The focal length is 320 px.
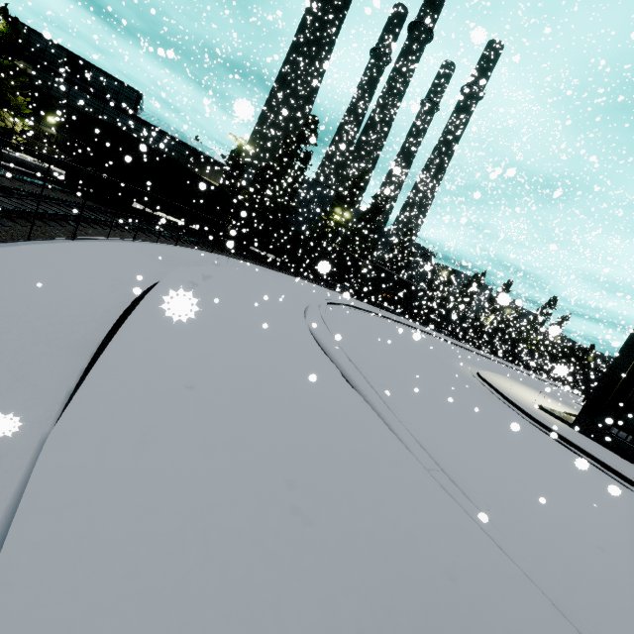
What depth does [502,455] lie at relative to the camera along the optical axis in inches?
334

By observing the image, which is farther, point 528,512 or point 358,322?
point 358,322

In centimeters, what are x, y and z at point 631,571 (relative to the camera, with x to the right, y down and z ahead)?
(560, 452, 564)

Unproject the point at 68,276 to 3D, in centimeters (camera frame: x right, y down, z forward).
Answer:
(-526, -85, 672)

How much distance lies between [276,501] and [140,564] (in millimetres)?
1318

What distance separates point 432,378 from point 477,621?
11.8m

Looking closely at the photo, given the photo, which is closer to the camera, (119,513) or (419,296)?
(119,513)

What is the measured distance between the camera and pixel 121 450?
116 inches

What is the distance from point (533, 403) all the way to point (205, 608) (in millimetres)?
22350

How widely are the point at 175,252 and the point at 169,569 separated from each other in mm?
15194

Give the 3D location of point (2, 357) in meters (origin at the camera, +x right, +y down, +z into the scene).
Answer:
(-3.61, 0.46, 3.64)

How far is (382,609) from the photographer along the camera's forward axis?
2607 mm

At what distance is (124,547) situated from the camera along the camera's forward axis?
7.23ft

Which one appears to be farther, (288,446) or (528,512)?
(528,512)

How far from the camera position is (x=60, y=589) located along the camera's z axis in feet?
6.08

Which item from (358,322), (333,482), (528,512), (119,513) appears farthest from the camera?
(358,322)

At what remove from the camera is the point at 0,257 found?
6.16 m

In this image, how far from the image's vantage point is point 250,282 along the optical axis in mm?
15273

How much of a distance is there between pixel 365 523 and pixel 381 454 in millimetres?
1670

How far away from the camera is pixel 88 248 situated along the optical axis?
9414mm

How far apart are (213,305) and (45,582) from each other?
7.34 m

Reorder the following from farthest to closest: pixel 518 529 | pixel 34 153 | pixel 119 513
pixel 34 153, pixel 518 529, pixel 119 513

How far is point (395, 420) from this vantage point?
6.62 m
